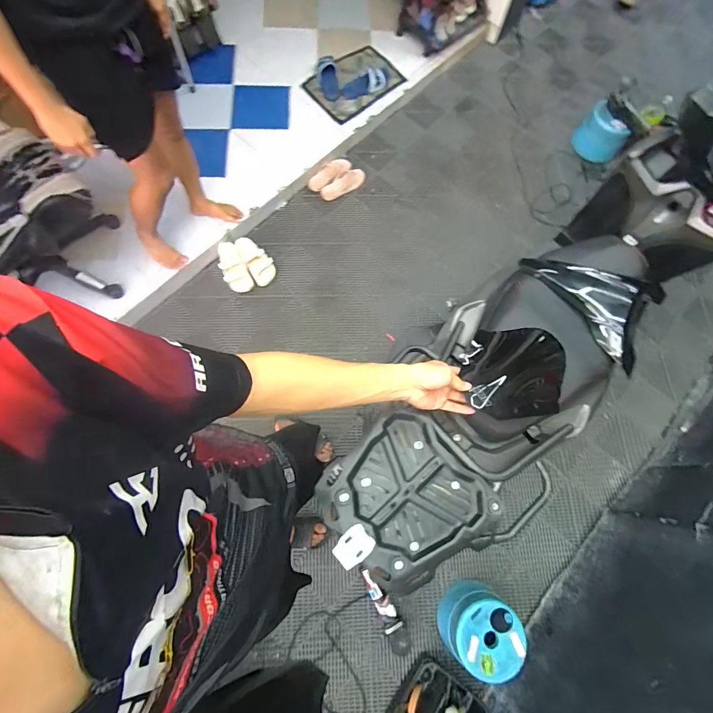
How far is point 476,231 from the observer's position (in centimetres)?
171.7

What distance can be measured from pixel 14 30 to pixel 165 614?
121.9 cm

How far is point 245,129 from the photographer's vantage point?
1.90 meters

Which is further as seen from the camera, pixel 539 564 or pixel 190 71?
pixel 190 71

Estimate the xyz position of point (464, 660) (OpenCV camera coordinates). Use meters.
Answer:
(0.342, 0.958, 1.175)

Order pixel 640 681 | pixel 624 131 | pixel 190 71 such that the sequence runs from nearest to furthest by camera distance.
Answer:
pixel 640 681 → pixel 624 131 → pixel 190 71

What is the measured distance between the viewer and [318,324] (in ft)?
5.62

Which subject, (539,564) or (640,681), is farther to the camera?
(539,564)

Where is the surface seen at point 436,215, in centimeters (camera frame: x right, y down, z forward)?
(38.3, -67.2, 177.9)

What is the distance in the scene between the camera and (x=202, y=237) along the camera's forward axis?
1.77 meters

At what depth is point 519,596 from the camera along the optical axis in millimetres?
1397

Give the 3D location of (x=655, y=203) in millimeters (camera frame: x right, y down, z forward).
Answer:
(922, -471, 1147)

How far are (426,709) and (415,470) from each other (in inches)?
43.95

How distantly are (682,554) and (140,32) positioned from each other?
6.718ft

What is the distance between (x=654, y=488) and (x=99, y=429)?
5.764 feet

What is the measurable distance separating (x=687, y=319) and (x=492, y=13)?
6.228 feet

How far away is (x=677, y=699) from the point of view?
0.84m

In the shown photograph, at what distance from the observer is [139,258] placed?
1597 millimetres

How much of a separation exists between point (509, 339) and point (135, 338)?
63.6 centimetres

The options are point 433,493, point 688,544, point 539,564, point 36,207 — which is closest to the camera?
point 433,493

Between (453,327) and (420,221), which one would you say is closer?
(453,327)

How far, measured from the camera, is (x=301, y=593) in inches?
53.67

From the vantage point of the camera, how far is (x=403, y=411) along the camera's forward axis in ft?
2.20
